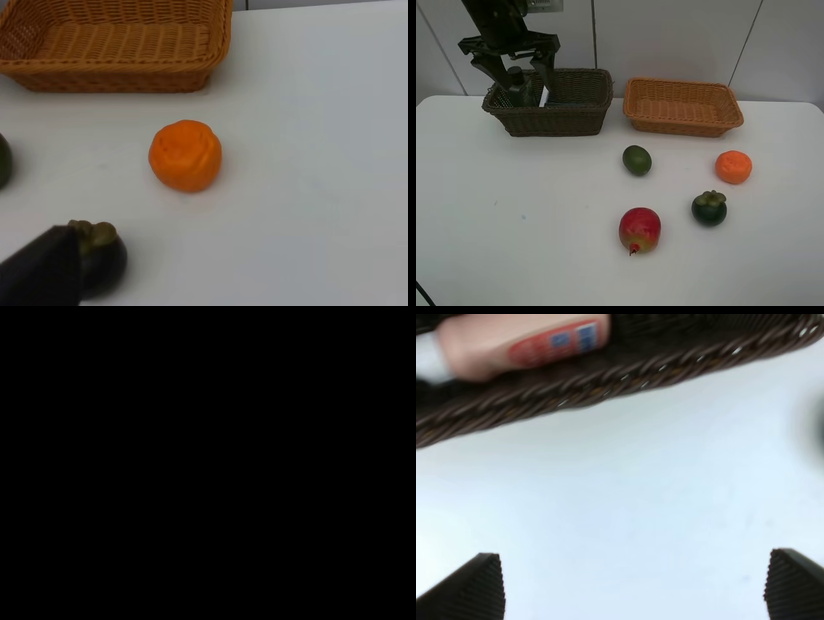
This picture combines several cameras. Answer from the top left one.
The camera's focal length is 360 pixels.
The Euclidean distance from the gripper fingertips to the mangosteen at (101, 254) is 0.249 m.
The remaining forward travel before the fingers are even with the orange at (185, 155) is 0.242 m.
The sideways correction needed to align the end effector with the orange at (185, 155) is 0.049 m to the left.
